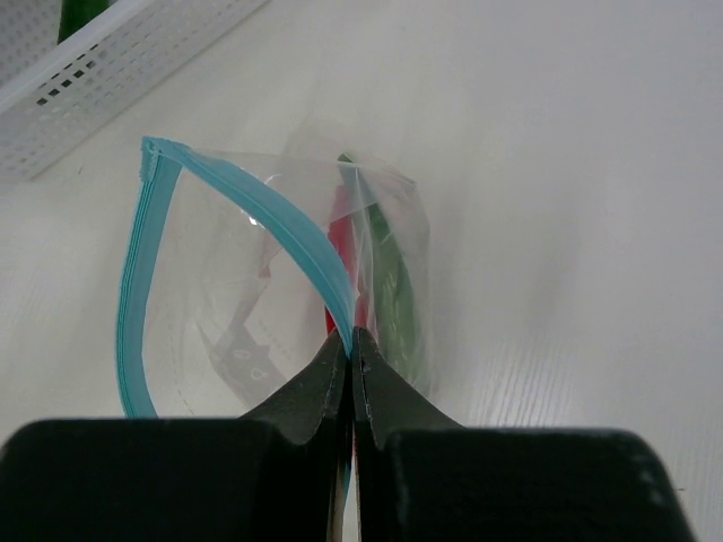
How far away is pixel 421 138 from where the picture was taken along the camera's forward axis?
1.122 feet

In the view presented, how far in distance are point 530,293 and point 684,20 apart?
0.807 feet

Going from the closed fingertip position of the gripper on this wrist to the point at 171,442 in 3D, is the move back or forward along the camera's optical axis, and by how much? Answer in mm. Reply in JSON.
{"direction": "back", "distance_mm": 116}

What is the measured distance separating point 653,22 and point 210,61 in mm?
356

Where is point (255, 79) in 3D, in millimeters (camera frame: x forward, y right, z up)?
(365, -88, 162)

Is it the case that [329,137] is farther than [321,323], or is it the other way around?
[329,137]

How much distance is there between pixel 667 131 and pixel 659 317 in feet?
0.456

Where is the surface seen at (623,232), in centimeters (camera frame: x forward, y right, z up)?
(31.5, 18.8, 3.1)

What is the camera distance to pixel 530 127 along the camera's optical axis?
1.098 feet

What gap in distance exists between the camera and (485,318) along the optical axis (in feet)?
1.033

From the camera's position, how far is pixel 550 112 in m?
0.335

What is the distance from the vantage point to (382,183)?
33.5 cm

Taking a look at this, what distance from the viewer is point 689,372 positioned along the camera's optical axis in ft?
0.971

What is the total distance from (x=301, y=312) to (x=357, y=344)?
202 mm

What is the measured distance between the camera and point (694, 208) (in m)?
0.313

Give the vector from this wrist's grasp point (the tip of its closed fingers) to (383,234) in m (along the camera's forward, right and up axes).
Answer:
(0.171, 0.020, 0.049)

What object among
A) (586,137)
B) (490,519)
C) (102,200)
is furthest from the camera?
(102,200)

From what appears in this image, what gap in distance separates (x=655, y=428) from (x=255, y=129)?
36.4cm

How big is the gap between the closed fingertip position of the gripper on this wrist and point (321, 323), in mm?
173

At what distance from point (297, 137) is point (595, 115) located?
0.229 meters

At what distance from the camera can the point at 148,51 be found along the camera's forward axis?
32.3 centimetres

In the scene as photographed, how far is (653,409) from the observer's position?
29.4cm

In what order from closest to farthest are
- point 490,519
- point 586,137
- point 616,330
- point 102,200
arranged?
point 490,519, point 616,330, point 586,137, point 102,200

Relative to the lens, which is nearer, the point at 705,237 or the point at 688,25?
the point at 705,237

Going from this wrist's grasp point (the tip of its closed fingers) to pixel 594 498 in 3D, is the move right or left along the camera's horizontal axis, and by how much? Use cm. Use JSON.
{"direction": "right", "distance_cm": 2.0}

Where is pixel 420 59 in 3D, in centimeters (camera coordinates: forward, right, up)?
(35.4, 4.8, 17.3)

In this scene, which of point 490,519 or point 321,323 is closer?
point 490,519
